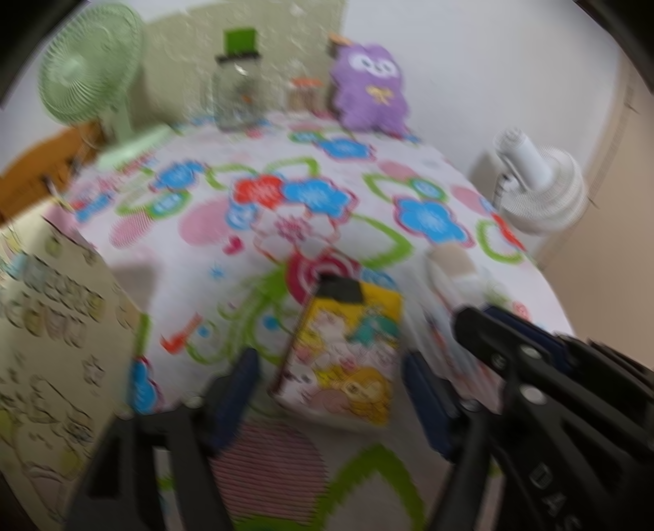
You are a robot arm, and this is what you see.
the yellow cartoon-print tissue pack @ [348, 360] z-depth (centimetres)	10.7
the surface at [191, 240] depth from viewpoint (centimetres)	17.5
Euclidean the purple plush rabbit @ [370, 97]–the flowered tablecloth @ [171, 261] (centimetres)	38.5
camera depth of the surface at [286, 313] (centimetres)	14.5
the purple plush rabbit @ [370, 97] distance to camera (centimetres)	32.7
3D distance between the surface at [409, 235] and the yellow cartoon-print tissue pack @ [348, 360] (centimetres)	13.4
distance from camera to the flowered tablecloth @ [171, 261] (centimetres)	16.1
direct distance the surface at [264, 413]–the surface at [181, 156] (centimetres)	35.0
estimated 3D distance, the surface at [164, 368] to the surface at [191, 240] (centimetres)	10.3
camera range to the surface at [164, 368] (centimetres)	11.4
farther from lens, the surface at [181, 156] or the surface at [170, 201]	surface at [181, 156]
